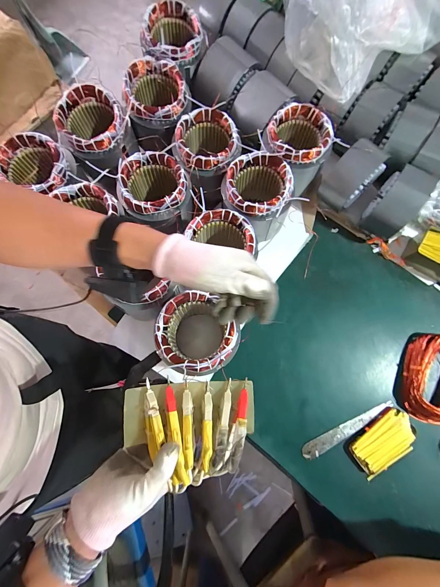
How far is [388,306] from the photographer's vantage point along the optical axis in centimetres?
60.3

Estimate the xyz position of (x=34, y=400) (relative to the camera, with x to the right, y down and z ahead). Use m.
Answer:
(-0.262, 0.151, 0.348)

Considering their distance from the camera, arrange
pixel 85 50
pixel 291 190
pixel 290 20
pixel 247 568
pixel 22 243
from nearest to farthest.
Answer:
pixel 22 243
pixel 291 190
pixel 290 20
pixel 247 568
pixel 85 50

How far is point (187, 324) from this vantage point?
585 mm

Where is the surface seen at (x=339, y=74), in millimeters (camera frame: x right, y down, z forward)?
(251, -461, 518)

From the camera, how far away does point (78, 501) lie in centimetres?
28.4

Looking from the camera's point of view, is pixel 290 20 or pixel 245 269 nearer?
pixel 245 269

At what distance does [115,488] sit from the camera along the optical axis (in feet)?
0.93

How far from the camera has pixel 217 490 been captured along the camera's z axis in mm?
1254

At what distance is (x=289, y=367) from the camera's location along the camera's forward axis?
57.3cm

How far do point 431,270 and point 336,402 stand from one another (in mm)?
415

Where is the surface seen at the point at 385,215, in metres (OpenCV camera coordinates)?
(0.373, -0.176, 0.554)

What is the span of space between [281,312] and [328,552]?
63.1cm

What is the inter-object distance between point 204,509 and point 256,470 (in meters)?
0.31

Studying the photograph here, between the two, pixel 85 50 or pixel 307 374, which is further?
pixel 85 50

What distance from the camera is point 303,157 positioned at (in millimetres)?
536

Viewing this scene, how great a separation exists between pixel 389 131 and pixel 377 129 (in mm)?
28

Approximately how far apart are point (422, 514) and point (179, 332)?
631 mm

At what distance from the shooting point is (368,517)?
0.50 metres

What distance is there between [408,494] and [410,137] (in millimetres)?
786

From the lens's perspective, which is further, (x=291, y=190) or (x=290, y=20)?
(x=290, y=20)

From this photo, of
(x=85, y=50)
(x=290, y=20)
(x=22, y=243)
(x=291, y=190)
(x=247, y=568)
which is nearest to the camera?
(x=22, y=243)

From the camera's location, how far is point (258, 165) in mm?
545
